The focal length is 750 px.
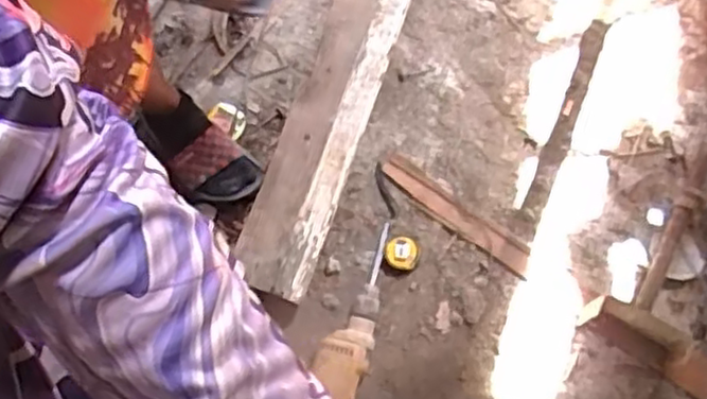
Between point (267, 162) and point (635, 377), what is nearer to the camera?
point (635, 377)

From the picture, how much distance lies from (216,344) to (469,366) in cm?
95.5

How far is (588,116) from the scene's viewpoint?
1.311 m

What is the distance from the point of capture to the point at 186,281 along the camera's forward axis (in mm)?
288

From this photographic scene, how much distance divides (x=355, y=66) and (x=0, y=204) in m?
1.030

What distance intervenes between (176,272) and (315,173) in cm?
93.8

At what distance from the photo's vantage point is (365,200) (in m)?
1.272

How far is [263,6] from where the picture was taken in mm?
1224

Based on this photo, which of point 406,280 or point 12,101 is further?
point 406,280

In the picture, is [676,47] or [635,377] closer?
[635,377]

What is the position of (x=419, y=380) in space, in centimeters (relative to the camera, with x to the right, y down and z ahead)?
(10.6, 29.1, 121.8)

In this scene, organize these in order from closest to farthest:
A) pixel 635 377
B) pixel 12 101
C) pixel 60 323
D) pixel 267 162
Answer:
pixel 12 101 < pixel 60 323 < pixel 635 377 < pixel 267 162

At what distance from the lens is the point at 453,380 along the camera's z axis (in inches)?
47.43

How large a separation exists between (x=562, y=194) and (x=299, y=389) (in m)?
1.024

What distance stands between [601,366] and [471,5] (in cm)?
66.0

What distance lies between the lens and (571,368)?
47.37 inches

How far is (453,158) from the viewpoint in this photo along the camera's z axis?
1283 millimetres

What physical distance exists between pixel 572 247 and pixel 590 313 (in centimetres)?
12.0

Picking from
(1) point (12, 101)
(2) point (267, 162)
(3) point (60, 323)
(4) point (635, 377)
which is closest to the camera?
(1) point (12, 101)

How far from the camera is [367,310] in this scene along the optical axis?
1.186m

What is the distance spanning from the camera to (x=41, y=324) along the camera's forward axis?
0.970ft

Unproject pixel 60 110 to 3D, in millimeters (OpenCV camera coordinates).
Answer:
(-97, -29, 250)

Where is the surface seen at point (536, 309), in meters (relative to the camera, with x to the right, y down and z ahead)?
(0.296, 0.177, 1.216)
